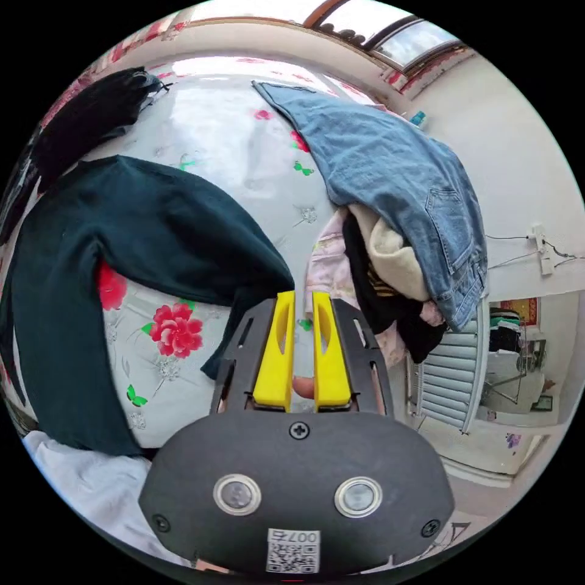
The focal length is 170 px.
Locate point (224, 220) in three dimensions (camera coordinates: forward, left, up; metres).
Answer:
(0.281, 0.126, 0.143)

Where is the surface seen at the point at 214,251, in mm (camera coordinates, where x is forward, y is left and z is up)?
(284, 141, 84)

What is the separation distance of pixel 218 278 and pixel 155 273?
0.405 ft

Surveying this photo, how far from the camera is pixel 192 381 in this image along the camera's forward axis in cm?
25.4

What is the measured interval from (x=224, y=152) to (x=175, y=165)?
4.99 inches

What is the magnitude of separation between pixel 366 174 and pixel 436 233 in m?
0.198

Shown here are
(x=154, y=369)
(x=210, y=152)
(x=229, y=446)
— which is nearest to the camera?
(x=229, y=446)

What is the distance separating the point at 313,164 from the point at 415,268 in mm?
385

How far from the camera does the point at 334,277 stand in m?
0.365

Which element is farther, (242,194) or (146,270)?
(242,194)

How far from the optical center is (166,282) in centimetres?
25.7

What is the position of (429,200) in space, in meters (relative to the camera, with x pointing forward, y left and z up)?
(0.248, -0.276, 0.197)

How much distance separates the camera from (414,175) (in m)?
0.260

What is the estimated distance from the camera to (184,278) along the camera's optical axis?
269mm

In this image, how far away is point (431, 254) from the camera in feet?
0.876

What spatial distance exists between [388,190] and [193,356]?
19.30 inches

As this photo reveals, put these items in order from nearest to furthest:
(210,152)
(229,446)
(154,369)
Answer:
(229,446) < (154,369) < (210,152)

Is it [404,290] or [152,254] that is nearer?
[152,254]

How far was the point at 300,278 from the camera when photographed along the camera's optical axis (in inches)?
13.69

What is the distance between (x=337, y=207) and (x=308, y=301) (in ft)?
0.872

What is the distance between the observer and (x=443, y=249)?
0.816ft

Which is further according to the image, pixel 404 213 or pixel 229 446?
pixel 404 213

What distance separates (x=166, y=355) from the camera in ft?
0.809
